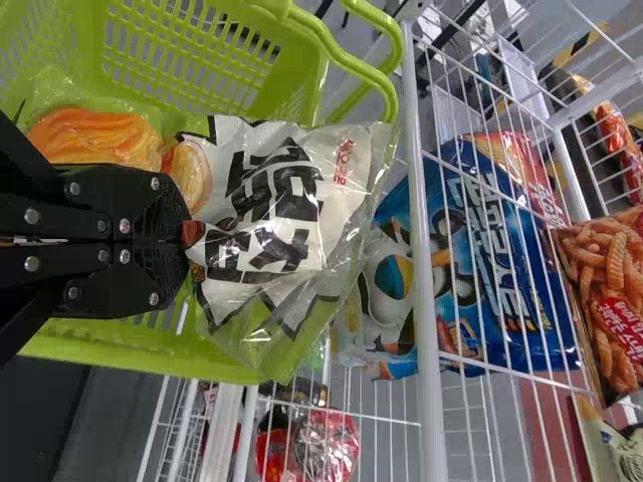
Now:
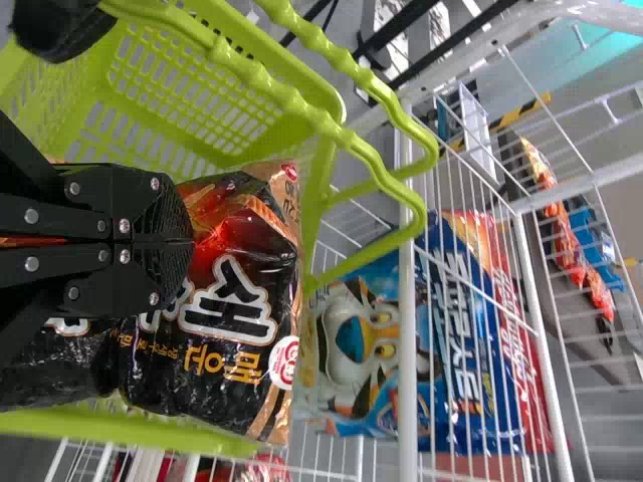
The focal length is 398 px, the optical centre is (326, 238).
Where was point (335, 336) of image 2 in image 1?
[373, 278]
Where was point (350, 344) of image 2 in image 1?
[389, 283]
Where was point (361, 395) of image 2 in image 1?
[405, 328]
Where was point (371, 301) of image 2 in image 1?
[405, 238]
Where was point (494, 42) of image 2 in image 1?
out of view
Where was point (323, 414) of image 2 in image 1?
[371, 355]
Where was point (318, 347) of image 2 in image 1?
[359, 291]
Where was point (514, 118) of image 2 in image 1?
[566, 60]
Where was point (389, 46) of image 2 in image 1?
[418, 17]
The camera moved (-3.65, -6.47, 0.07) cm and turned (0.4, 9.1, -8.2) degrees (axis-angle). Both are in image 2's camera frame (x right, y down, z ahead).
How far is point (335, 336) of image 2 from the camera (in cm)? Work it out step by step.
Match in image 1: (373, 278)
Lens distortion: small
Without the rotation = (373, 278) rotated by (-0.4, -9.1, 8.2) degrees = (303, 282)
Parallax in y = 282 - 336 = -54 px
Pixels from centre = 282 - 238 = 44 px
Depth = (focal length * move down - pixels from centre * move ahead) / parallax = (398 * (-6.47) - 44 * 0.07) / (-54) = (-2575.06 - 3.08) / (-54) = -2578.14 / (-54) = 47.7 cm
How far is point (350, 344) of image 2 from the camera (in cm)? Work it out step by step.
Match in image 1: (389, 283)
Lens distortion: small
Without the rotation = (389, 283) rotated by (-0.4, -9.1, 8.2) degrees = (318, 289)
Parallax in y = 289 - 344 = -55 px
Pixels from centre = 289 - 238 = 51 px
Depth = (focal length * move down - pixels from centre * move ahead) / parallax = (398 * (-6.47) - 51 * 0.07) / (-55) = (-2575.06 - 3.57) / (-55) = -2578.63 / (-55) = 46.9 cm
